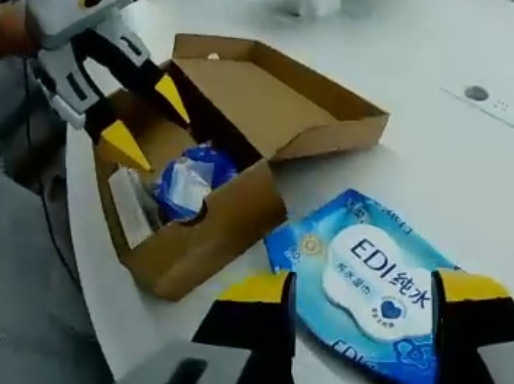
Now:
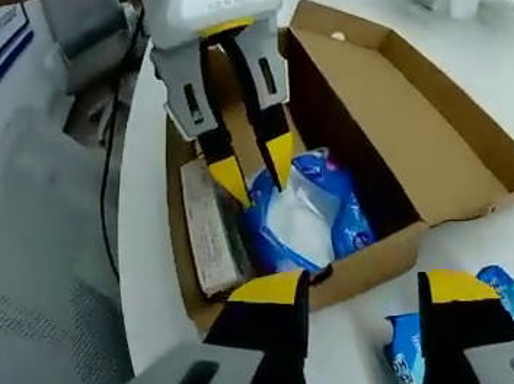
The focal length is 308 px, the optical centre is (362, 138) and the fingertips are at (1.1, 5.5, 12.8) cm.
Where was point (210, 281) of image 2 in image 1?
[134, 240]
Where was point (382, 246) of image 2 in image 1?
[239, 178]
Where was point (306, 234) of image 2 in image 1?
[198, 197]
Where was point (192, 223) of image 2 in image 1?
[121, 212]
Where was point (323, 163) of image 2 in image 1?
[208, 150]
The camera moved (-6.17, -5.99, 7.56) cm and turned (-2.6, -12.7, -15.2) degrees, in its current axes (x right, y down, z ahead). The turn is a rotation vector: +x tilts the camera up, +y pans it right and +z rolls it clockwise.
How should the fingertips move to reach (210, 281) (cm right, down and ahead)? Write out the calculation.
Same point in image 1: (134, 240)
Lens distortion: too large to triangulate
Depth ≈ 16.7 cm
Right of the camera ≈ -9.9 cm
Down from the camera ≈ 9.4 cm
Offset = (right, down, depth) - fingertips = (-9.9, 9.4, 16.7) - (1.1, 5.5, 12.8) = (-11.0, 3.9, 3.9) cm
Would the fingertips close on that exact spot? no
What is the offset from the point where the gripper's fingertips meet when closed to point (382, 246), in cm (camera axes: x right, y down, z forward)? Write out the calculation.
Same point in image 1: (239, 178)
Lens distortion: small
With the camera's turn undone = (239, 178) rotated by (2.6, 12.7, 15.2) degrees = (308, 139)
Shift in y = 139 - 246 = -107 px
Pixels from centre = 139 - 138 = 1 px
Depth = (focal length × move down - pixels from centre × move ahead) / shift = (308 × (-5.99) - 1 × 7.56) / (-107) = (-1844.92 - 7.56) / (-107) = -1852.48 / (-107) = 17.3 cm
Right of the camera ≈ 1.2 cm
Down from the camera ≈ 6.4 cm
Offset = (right, down, depth) - fingertips = (1.2, 6.4, 17.3) - (1.1, 5.5, 12.8) = (0.1, 0.9, 4.5) cm
Would the fingertips close on that exact spot? no
